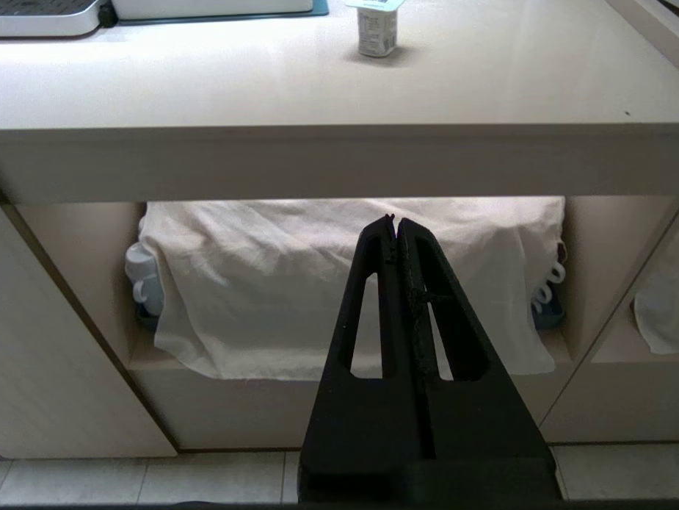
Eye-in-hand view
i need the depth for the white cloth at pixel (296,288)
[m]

In camera coordinates, the white cloth at pixel (296,288) has a depth of 0.834 m.

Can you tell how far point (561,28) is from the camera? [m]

The camera sees point (561,28) at a depth of 0.647 m.

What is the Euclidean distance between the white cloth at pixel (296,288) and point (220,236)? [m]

The white cloth at pixel (296,288) and point (220,236) are 0.157 m apart.

